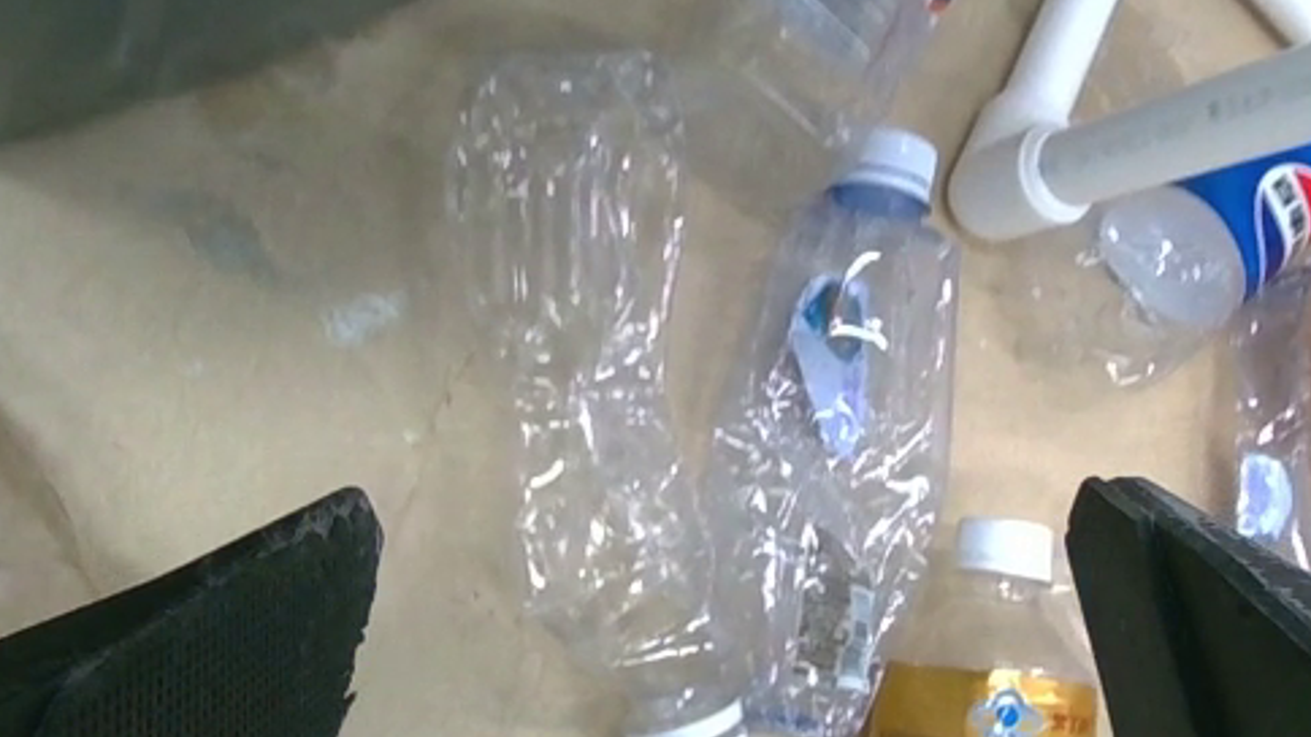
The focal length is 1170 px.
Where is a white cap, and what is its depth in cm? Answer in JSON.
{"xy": [1000, 543], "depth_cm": 35.0}
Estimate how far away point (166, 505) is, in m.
0.274
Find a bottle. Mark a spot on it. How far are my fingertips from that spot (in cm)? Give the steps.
Where the fingertips would meet: at (743, 500), depth ≈ 14.8 cm
Bottle: at (824, 489), depth ≈ 33.8 cm
Ahead = object depth − fingertip depth = 33.8 − 14.8 = 19.0 cm
Right of the fingertips ≈ 1.3 cm
Down from the fingertips ≈ 2.8 cm
Straight-line distance = √(ahead² + right² + down²) = √(19.0² + 1.3² + 2.8²) = 19.2 cm
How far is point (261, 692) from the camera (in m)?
0.111
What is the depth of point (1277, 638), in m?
0.092
